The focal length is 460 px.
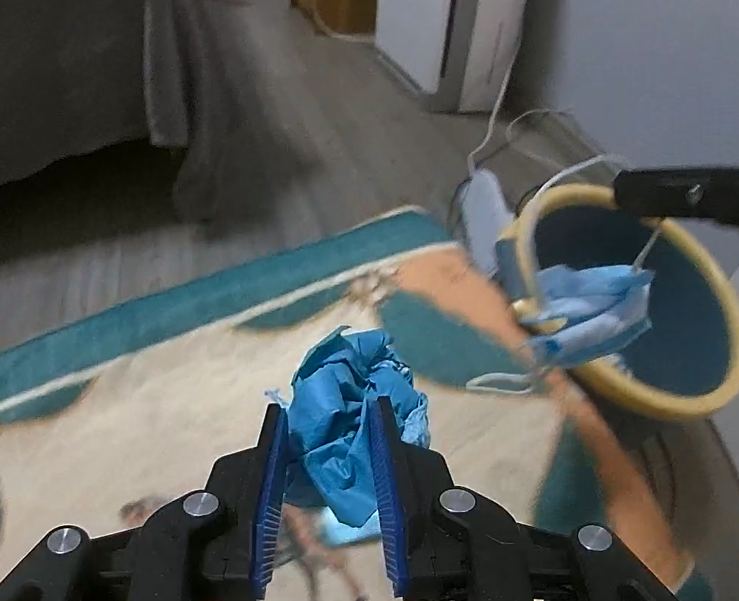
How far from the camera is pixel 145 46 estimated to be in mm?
504

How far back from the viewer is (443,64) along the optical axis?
37.63 inches

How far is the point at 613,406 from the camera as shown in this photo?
12.17 inches

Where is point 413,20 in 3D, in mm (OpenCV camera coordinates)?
(123, -692, 978)

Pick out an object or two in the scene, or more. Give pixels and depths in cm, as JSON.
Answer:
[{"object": "crumpled blue wad", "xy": [353, 408], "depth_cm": 12.3}, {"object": "patterned rug", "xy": [109, 408], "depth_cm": 26.2}, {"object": "blue face mask", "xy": [591, 312], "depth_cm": 17.1}]

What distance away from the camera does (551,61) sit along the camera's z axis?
3.091 feet

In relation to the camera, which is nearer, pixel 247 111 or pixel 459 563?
pixel 459 563

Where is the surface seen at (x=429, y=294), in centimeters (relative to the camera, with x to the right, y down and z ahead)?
(4.6, -0.4, 34.5)

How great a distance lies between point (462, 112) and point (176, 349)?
1.006 meters

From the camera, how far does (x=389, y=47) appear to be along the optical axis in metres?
1.149

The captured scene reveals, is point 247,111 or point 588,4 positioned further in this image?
point 247,111

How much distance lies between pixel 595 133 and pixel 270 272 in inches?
34.85

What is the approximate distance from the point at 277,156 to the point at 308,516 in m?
0.767

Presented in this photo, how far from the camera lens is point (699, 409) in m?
0.266

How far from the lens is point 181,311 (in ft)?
1.016

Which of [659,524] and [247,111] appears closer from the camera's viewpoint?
[659,524]

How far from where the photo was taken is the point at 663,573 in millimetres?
212

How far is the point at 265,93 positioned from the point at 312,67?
0.221 m
